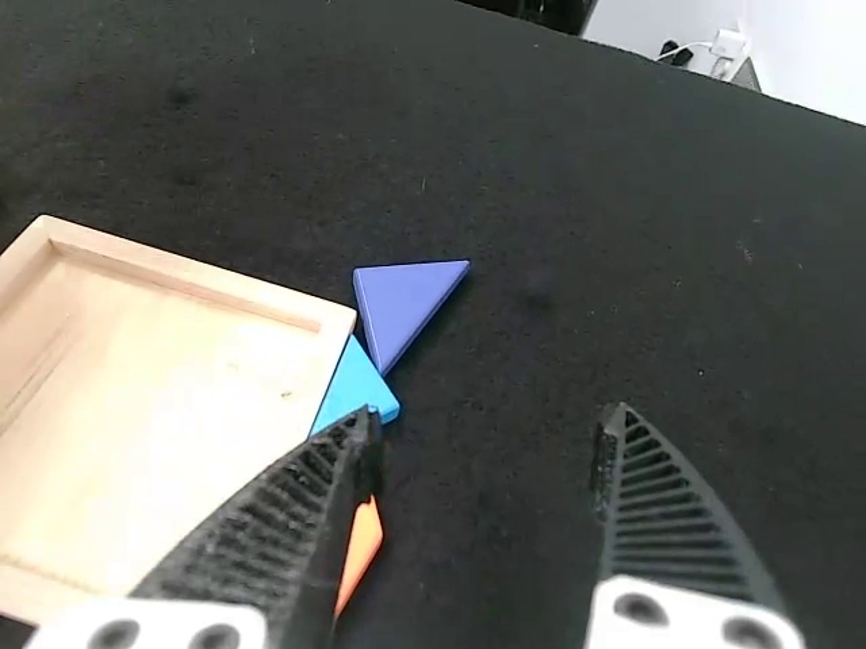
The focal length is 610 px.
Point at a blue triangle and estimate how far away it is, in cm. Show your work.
Location: (355, 392)
Edges: (330, 384), (398, 412)
Apparent span = sqrt((398 - 330)^2 + (412 - 384)^2) = 74 px
True span ≈ 2.4 cm
Depth = focal length * true span / apparent span = 610 * 2.4 / 74 = 19.8 cm
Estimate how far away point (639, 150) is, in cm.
31.0
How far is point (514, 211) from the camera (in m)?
0.270
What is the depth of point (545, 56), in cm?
34.7
